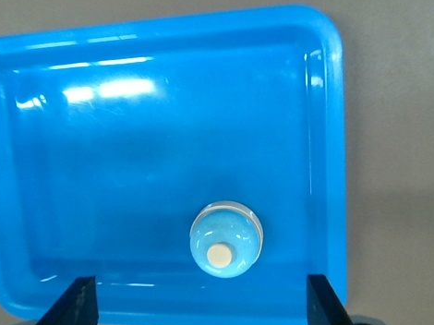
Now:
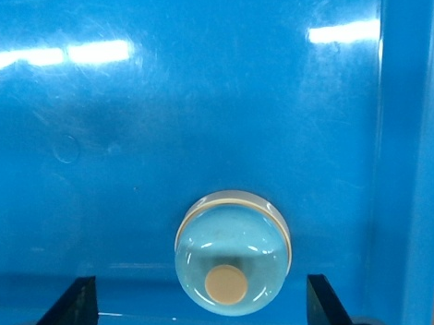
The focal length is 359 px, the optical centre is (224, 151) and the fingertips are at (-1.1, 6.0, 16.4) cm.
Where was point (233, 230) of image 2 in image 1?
[224, 224]
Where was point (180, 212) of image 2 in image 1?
[193, 215]
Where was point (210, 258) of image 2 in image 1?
[210, 241]
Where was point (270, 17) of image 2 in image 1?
[242, 92]
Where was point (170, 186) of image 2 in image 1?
[187, 198]
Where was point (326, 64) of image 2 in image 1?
[278, 118]
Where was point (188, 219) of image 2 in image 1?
[198, 218]
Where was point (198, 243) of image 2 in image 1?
[203, 232]
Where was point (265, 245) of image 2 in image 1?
[244, 234]
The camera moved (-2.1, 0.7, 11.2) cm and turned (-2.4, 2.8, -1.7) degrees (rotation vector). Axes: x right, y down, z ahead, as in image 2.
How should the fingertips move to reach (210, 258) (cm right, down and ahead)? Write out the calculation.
Same point in image 1: (210, 241)
Lens distortion: small
Corrected for the turn = (210, 241) rotated by (2.4, -2.8, 1.7) degrees = (190, 225)
Disparity in y = 225 - 258 = -33 px
Pixels from centre = 225 - 151 = 74 px
Depth = (focal length * move down - pixels from centre * move ahead) / disparity = (359 * 0.7 - 74 * 11.2) / (-33) = (251.3 - 828.8) / (-33) = -577.5 / (-33) = 17.5 cm
Right of the camera = (x - centre x) * depth / focal length = (210 - 224) * 17.5 / 359 = -0.7 cm
Down from the camera = (y - centre y) * depth / focal length = (258 - 151) * 17.5 / 359 = 5.2 cm
From the fingertips = (right, down, depth) - fingertips = (-0.7, 5.2, 17.5) - (-1.1, 6.0, 16.4) = (0.4, -0.8, 1.1) cm
Between the fingers? maybe
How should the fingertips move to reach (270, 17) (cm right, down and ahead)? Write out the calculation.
Same point in image 1: (242, 92)
Lens distortion: small
Corrected for the turn = (242, 92) rotated by (2.4, -2.8, 1.7) degrees = (226, 77)
Disparity in y = 77 - 17 = 60 px
Pixels from centre = 77 - 151 = -74 px
Depth = (focal length * move down - pixels from centre * move ahead) / disparity = (359 * 0.7 - (-74) * 11.2) / 60 = (251.3 - (-828.8)) / 60 = 1080.1 / 60 = 18.0 cm
Right of the camera = (x - centre x) * depth / focal length = (270 - 224) * 18.0 / 359 = 2.3 cm
Down from the camera = (y - centre y) * depth / focal length = (17 - 151) * 18.0 / 359 = -6.7 cm
From the fingertips = (right, down, depth) - fingertips = (2.3, -6.7, 18.0) - (-1.1, 6.0, 16.4) = (3.4, -12.7, 1.6) cm
Between the fingers? no
